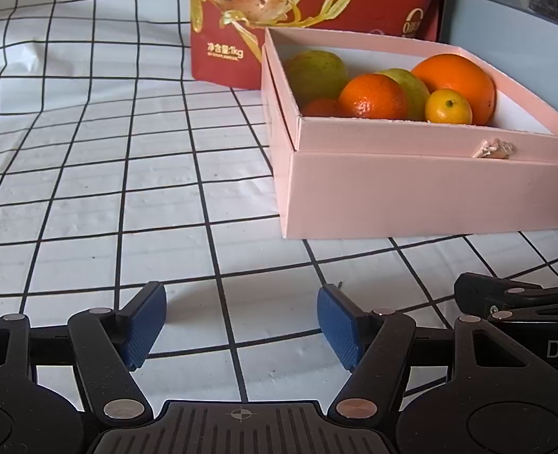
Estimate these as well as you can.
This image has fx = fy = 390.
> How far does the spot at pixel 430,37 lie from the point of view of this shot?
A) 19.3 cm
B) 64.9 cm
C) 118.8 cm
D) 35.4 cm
D) 35.4 cm
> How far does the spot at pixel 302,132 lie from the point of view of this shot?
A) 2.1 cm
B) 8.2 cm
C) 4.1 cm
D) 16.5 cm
D) 16.5 cm
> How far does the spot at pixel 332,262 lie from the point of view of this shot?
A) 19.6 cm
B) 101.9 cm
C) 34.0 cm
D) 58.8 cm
A) 19.6 cm
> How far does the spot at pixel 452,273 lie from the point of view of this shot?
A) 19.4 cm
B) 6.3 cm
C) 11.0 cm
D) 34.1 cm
A) 19.4 cm
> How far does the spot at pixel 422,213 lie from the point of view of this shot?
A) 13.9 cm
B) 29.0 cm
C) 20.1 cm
C) 20.1 cm
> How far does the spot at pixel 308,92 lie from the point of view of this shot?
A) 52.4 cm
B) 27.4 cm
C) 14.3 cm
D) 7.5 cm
B) 27.4 cm
